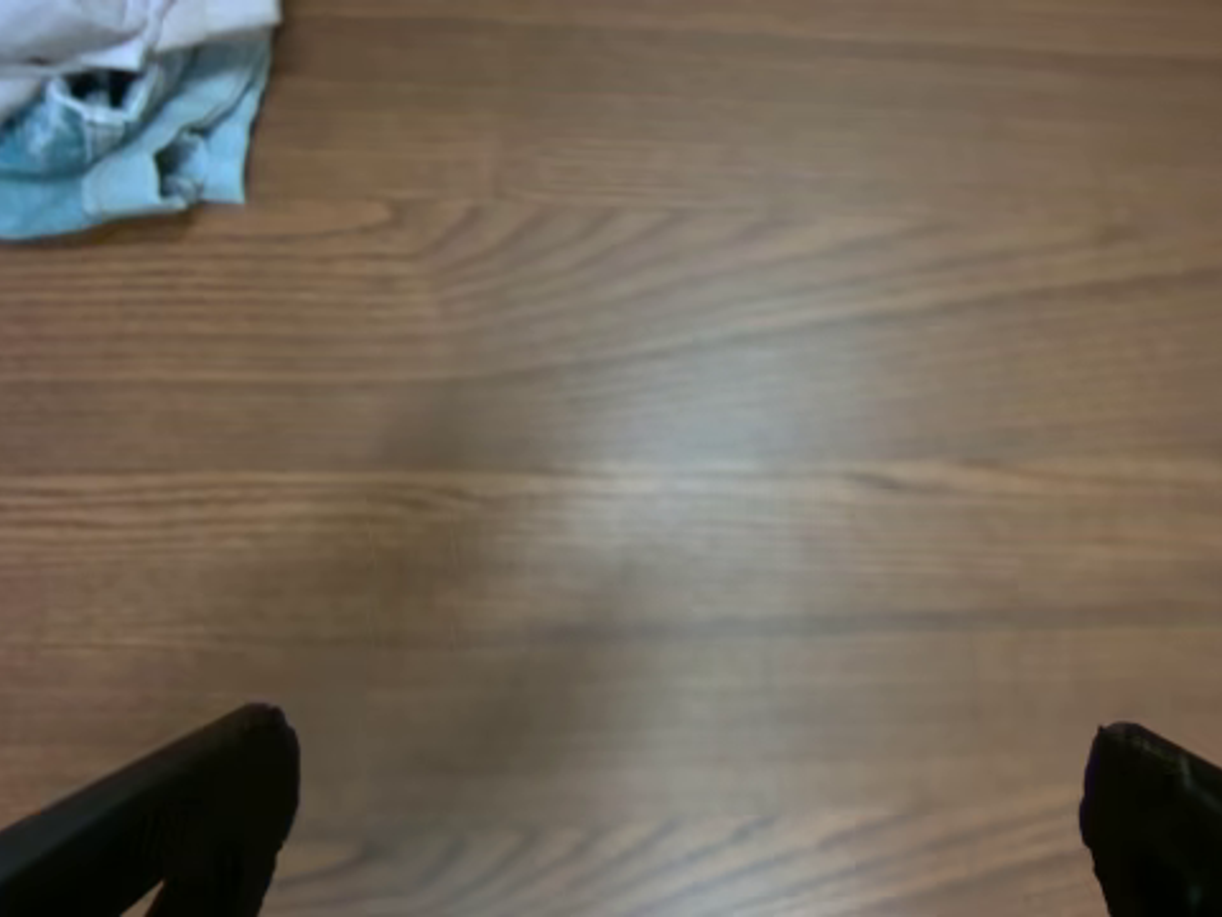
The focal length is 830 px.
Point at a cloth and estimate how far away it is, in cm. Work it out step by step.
Position in the image: (123, 149)
Endpoints: (64, 78), (90, 225)
Span in the image = √((90 - 64)² + (225 - 78)²) = 149 px
Real span ≈ 5.4 cm
Depth = focal length × real span / span in the image = 830 × 5.4 / 149 = 30.1 cm
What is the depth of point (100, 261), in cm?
35.4
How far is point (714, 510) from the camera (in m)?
0.387
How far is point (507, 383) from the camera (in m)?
0.377
